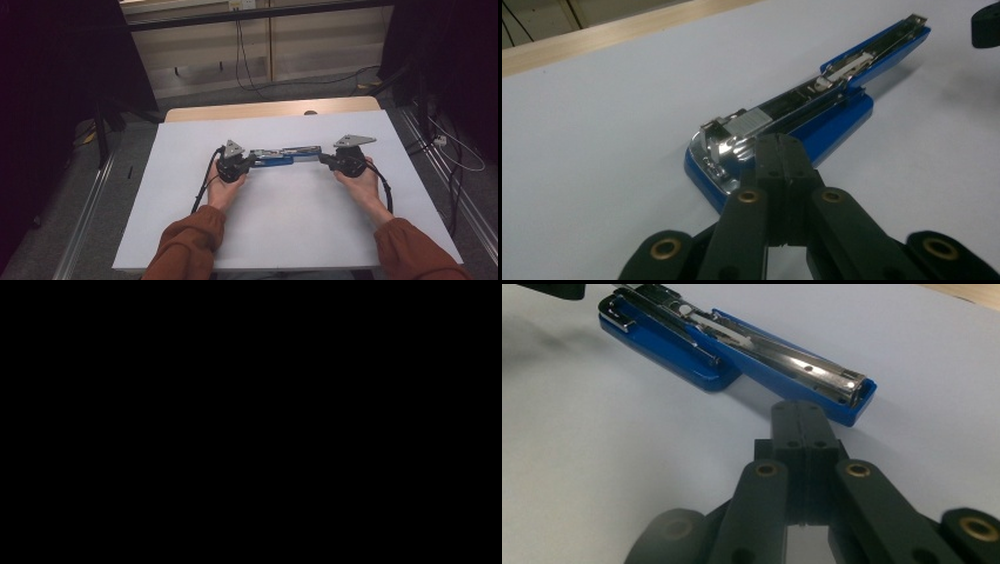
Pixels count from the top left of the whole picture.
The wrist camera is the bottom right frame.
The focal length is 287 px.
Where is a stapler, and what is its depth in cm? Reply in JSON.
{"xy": [753, 358], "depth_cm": 15.5}
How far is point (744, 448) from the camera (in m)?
0.156
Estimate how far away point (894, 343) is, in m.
0.207
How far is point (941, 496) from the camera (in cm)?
13.7
